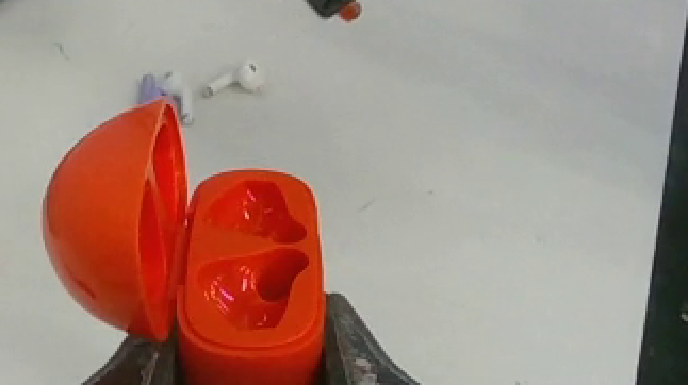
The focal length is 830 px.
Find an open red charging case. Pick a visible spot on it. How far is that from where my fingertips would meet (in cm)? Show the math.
Where the fingertips would meet: pixel (253, 312), depth: about 14.9 cm
Open red charging case: pixel (248, 303), depth: about 11.8 cm
Forward = object depth - fingertip depth = 11.8 - 14.9 = -3.1 cm
Right of the fingertips: about 0.0 cm
Down from the fingertips: about -0.5 cm
Total distance = sqrt(forward^2 + right^2 + down^2) = sqrt((-3.1)^2 + 0.0^2 + (-0.5)^2) = 3.1 cm
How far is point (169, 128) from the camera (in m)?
0.12
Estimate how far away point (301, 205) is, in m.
0.13
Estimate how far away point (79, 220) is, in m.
0.11
